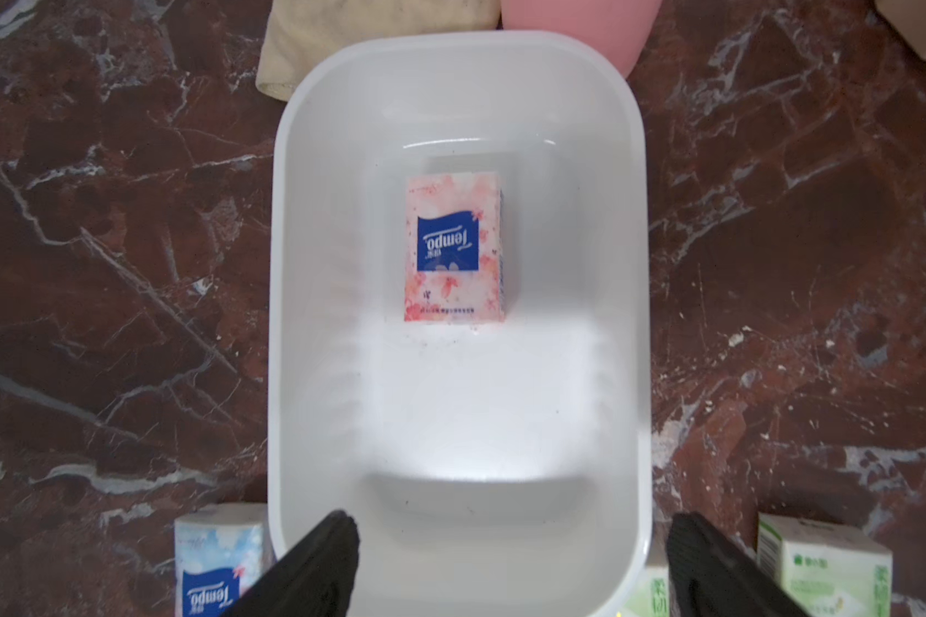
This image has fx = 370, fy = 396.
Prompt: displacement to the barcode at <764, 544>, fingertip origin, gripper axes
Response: 0.136m right, 0.106m down and 0.067m forward in the gripper frame.

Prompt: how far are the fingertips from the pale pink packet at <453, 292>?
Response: I estimate 0.119m.

